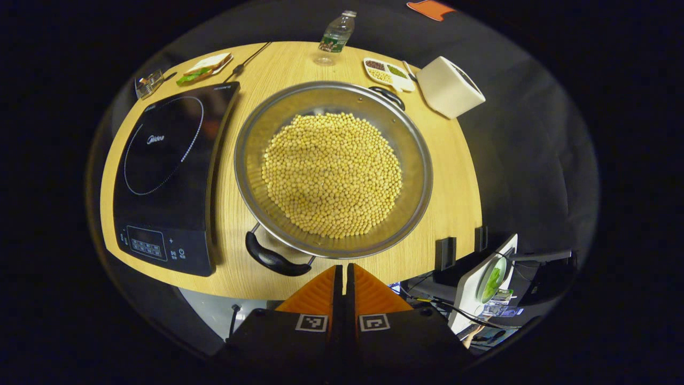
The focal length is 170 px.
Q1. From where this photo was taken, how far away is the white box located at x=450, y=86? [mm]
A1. Its depth is about 246 millimeters.

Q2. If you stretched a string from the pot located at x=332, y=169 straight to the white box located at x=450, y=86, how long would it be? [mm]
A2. approx 348 millimeters

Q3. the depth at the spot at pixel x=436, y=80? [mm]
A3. Depth: 285 millimeters.

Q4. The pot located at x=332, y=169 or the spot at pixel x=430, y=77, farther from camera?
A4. It would be the spot at pixel x=430, y=77.

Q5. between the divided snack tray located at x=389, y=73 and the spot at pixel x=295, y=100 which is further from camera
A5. The more distant is the divided snack tray located at x=389, y=73.

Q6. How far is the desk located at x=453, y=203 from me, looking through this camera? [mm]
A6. Its depth is about 303 millimeters.

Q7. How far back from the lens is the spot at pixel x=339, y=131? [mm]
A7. That's 247 millimeters.

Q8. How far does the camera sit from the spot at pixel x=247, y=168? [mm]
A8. Somewhere near 179 millimeters.

